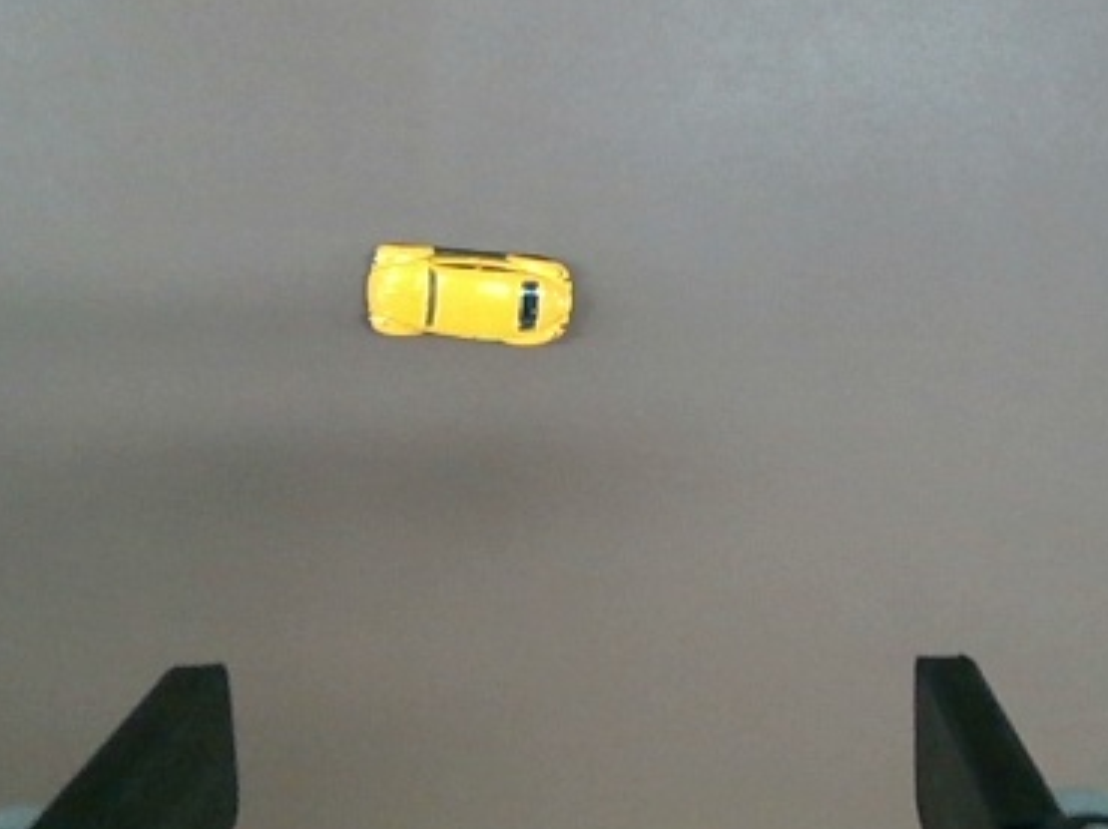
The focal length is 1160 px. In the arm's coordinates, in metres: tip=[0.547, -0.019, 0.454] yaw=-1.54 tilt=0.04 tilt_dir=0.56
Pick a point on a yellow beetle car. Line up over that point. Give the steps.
Yellow beetle car: at (510, 297)
Spot straight below the gripper: (643, 298)
Offset right in the image ≈ -0.066 m
Offset up in the image ≈ 0.004 m
Image right, in the arm's axes = (cos(yaw), sin(yaw)) = (cos(-1.54), sin(-1.54)) = (0.031, -1.000)
Image up, in the arm's axes = (-sin(yaw), cos(yaw)) = (1.000, 0.031)
Move = offset right × image right + offset up × image up = -0.066 × (0.031, -1.000) + 0.004 × (1.000, 0.031) = (0.002, 0.066) m
Target = tip + move = (0.547, -0.019) + (0.002, 0.066) = (0.549, 0.047) m
Length of the move = √(0.002² + 0.066²) = 0.066 m
Lined up before the move (within 0.02 m)? 0.066 ≥ 0.02, so no
